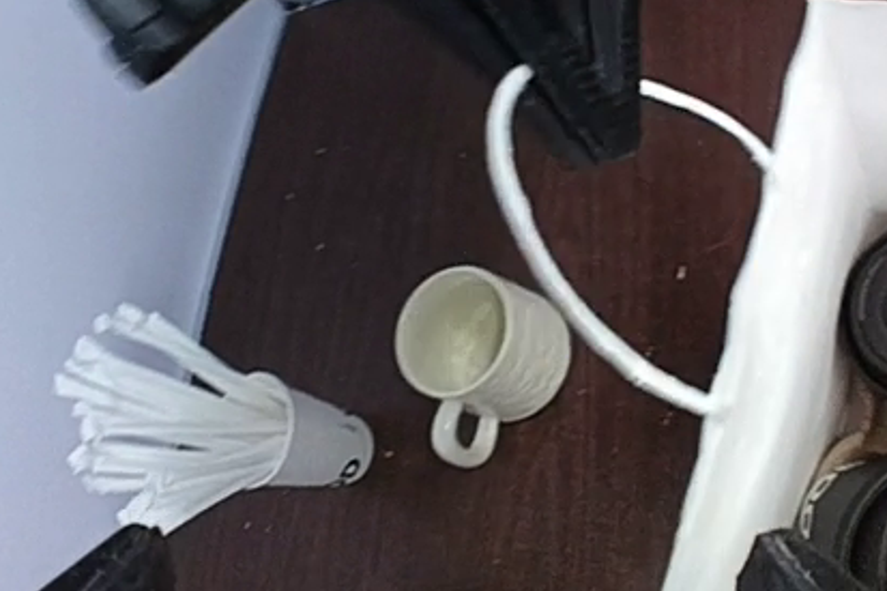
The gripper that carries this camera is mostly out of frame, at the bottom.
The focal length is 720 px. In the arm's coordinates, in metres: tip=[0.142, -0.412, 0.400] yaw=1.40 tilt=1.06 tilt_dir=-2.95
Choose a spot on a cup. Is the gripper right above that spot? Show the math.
Cup: pixel (458, 359)
Going straight down, the gripper lands at: (800, 560)
Error right in the picture ≈ -0.216 m
Error up in the picture ≈ 0.164 m
Picture right, in the arm's axes = (cos(yaw), sin(yaw)) = (cos(1.40), sin(1.40)) = (0.170, 0.985)
Picture up, in the arm's axes = (-sin(yaw), cos(yaw)) = (-0.985, 0.170)
Move = error right × picture right + error up × picture up = -0.216 × (0.170, 0.985) + 0.164 × (-0.985, 0.170) = (-0.198, -0.185) m
Target = tip + move = (0.142, -0.412) + (-0.198, -0.185) = (-0.056, -0.597) m
Length of the move = √((-0.198)² + (-0.185)²) = 0.271 m
Lined up (within 0.02 m)? 0.271 ≥ 0.02, so no
